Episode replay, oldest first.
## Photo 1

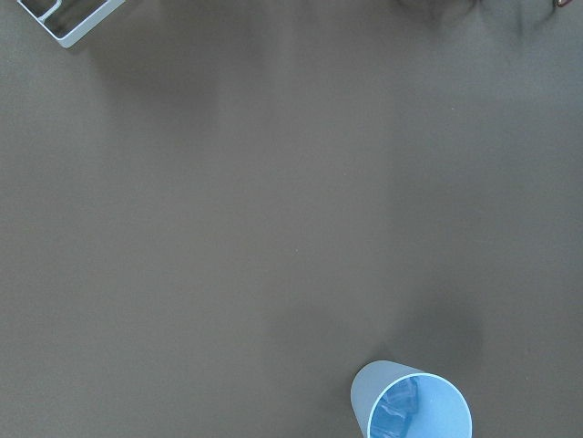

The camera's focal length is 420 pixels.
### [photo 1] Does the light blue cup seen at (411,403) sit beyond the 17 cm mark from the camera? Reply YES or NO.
YES

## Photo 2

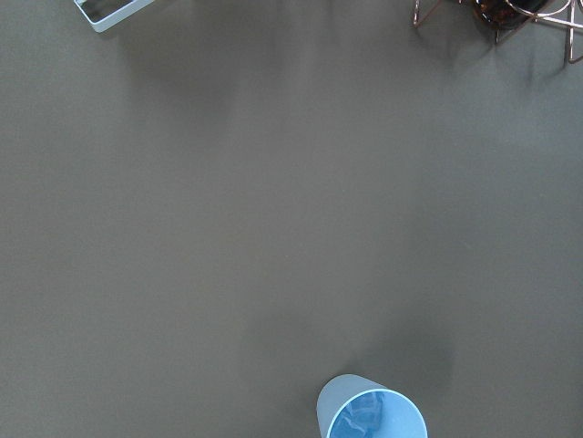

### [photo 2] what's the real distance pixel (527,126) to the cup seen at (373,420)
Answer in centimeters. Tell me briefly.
About 32.9 cm apart.

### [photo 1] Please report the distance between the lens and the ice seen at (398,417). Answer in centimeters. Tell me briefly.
That's 35.9 cm.

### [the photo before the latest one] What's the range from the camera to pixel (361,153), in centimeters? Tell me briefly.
Maybe 39.0 cm.

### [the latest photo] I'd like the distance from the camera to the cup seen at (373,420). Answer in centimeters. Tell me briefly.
Depth: 36.7 cm.

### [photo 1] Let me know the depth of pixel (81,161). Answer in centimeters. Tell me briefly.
It's about 35.7 cm away.

